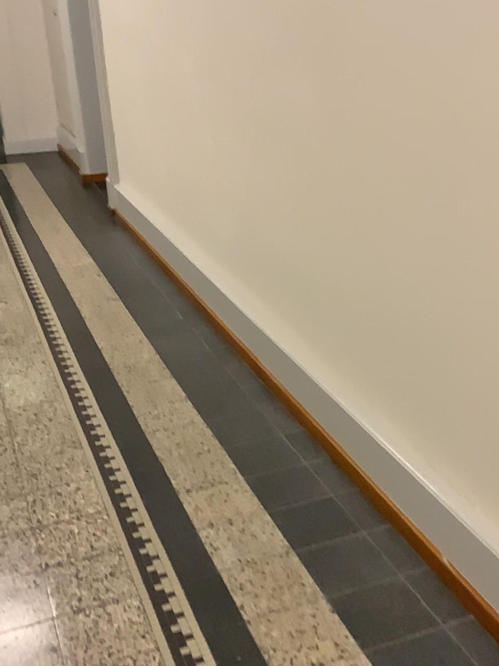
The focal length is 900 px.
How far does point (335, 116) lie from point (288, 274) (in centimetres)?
67

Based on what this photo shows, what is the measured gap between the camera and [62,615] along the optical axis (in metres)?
2.10

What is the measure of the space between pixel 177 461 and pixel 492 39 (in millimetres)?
1579

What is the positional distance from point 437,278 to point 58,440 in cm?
147

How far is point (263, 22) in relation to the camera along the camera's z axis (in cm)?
283

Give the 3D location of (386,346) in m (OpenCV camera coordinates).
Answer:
(0.36, 0.03, 2.34)

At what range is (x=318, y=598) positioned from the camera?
209 centimetres

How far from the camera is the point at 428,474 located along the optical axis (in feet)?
7.21

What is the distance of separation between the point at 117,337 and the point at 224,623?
1869 mm

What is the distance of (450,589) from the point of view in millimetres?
2084

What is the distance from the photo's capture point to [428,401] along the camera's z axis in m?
2.17

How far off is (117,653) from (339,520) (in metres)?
0.71

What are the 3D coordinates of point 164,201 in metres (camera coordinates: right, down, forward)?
(-0.43, -0.67, 4.67)

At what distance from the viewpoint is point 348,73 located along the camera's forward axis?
2289 mm

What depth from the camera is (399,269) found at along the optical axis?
2192 mm

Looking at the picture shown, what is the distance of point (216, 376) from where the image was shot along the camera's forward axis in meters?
3.30

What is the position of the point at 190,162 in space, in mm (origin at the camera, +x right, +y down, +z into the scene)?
(-254, -735, 3952)
